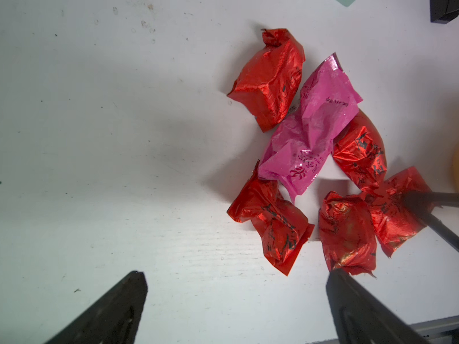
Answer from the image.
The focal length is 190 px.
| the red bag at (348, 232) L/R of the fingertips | right |
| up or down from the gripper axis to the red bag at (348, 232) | down |
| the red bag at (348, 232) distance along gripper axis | 3.2 inches |
